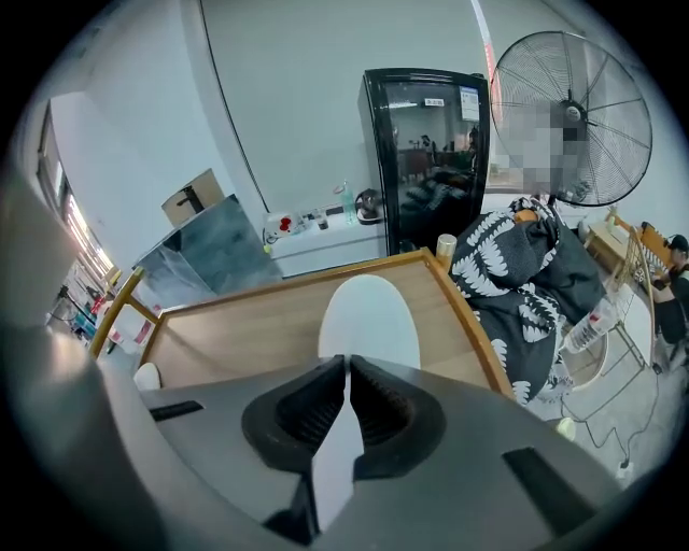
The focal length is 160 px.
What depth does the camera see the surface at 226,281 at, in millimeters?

670 mm

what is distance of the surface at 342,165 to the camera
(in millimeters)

913 mm

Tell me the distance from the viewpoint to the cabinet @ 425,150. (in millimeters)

392 mm

